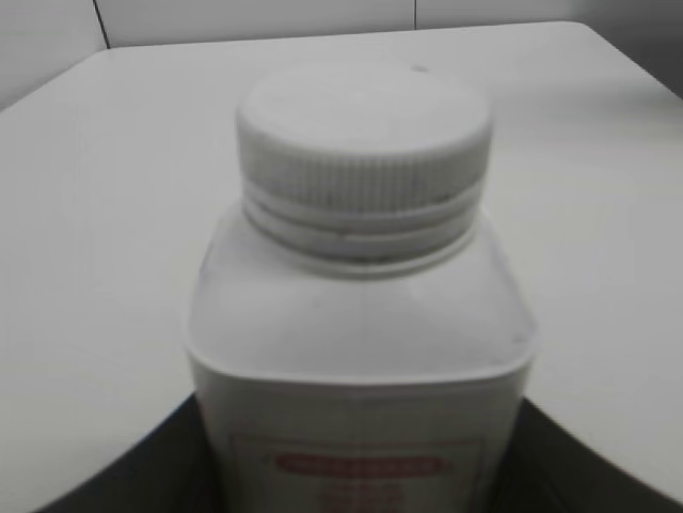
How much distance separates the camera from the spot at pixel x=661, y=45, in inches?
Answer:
23.7 in.
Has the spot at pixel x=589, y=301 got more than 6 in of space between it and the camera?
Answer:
Yes.
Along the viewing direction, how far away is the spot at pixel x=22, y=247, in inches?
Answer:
10.7 in.
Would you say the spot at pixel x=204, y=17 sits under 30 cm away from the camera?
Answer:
No.
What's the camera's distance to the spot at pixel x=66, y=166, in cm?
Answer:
35.5 cm.
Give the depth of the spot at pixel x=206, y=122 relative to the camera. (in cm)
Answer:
40.9 cm.
